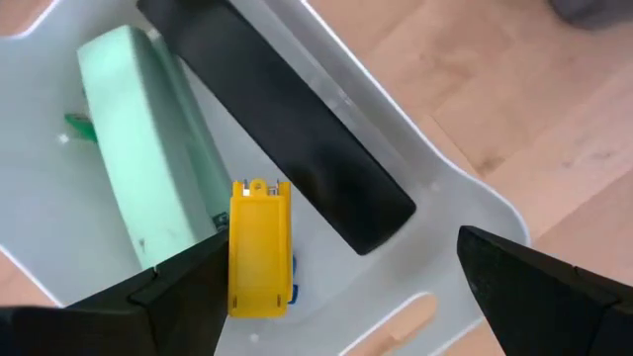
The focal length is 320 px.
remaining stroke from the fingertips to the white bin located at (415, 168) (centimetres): 7.3
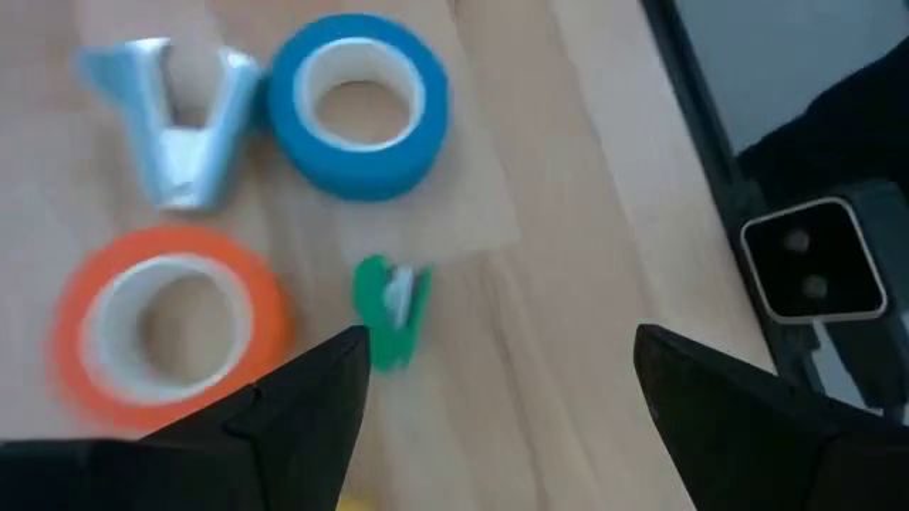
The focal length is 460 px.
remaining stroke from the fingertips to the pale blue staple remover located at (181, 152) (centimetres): 5.4
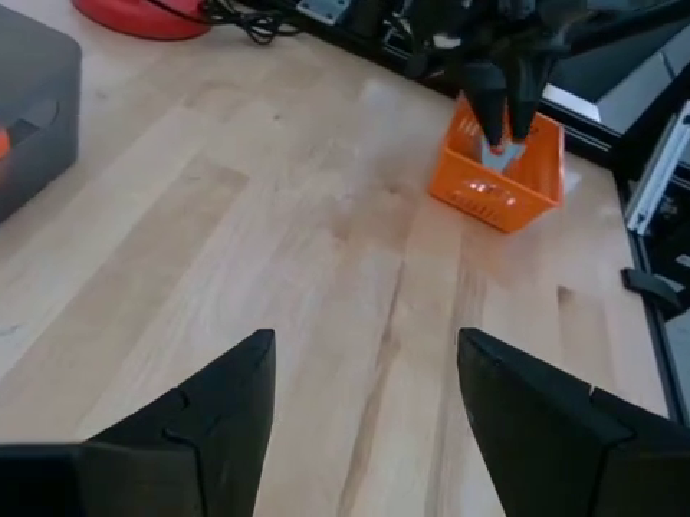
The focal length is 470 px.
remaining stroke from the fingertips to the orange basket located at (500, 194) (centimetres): 30.5
